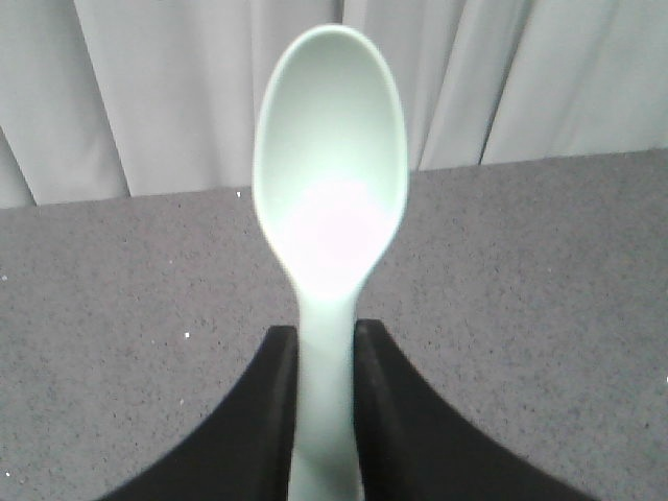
Depth to the spot at x=650, y=331, please. Measure in inches. Roughly is fine.
22 in
Camera distance of the spot at x=396, y=394 in inches? Roughly is fine.
3 in
The spot at x=170, y=165 and the spot at x=538, y=374: which of them is farther from the lens?
The spot at x=170, y=165
Tell me the distance between the camera and the spot at x=145, y=399. Measure in inches. Roughly is fine.
20 in
